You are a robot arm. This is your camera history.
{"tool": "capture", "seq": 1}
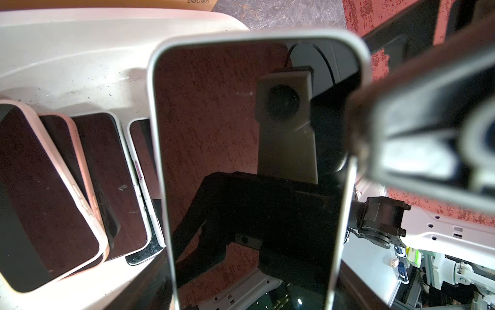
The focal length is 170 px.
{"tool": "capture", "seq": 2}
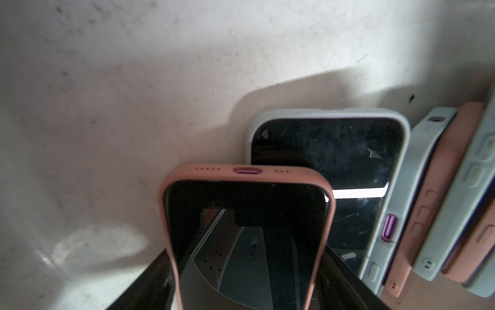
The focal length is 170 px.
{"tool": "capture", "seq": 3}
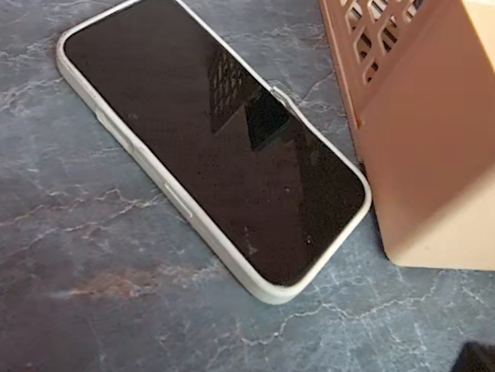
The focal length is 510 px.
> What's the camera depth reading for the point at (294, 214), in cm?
22.6cm
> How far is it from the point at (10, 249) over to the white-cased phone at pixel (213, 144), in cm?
9.2cm
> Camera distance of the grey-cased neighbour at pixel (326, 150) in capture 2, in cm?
8.0cm
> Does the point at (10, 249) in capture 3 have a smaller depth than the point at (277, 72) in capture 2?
no
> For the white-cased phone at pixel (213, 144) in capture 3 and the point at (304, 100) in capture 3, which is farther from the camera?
the point at (304, 100) in capture 3
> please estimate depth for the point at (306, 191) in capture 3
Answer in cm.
23.3cm
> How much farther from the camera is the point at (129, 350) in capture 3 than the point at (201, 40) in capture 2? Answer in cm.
13.1cm
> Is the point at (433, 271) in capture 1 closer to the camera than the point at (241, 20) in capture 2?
no
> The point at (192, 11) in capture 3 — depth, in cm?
27.9cm
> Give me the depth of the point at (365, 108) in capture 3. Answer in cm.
25.3cm
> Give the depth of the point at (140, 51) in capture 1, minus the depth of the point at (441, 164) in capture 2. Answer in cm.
10.2cm
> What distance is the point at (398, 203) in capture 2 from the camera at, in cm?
9.5cm
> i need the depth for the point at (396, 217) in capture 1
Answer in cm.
32.6cm
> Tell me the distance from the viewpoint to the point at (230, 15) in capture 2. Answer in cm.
6.1cm
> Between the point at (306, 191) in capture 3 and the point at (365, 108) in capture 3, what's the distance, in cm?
5.3cm
